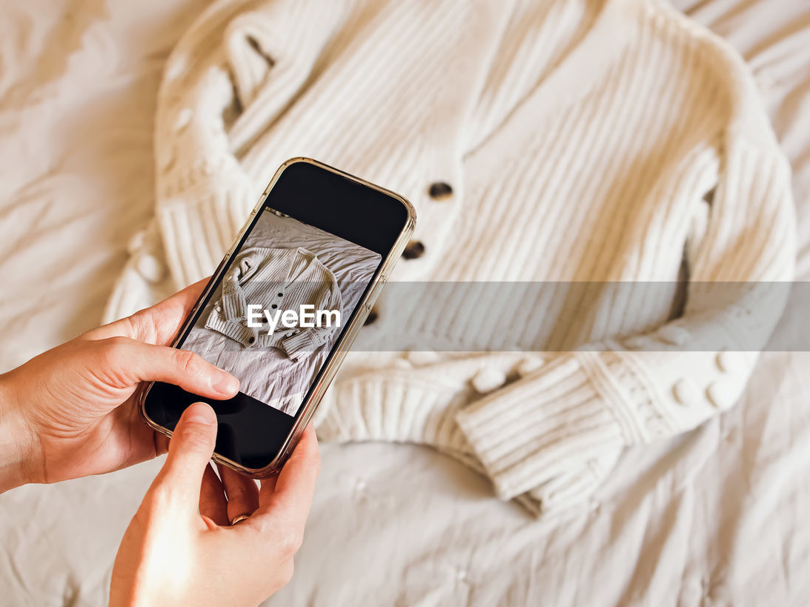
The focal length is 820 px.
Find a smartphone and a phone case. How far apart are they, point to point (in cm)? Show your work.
Smartphone: at (285, 308), depth ≈ 36.9 cm
Phone case: at (342, 342), depth ≈ 36.5 cm
Difference in the image plane ≈ 3.0 cm
Depth difference = 36.9 − 36.5 = 0.4 cm
Total distance = √(difference in the image plane² + depth difference²) = √(3.0² + 0.4²) = 3.0 cm
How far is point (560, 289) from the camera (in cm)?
52.4
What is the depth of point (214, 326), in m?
0.37
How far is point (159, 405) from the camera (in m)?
0.36
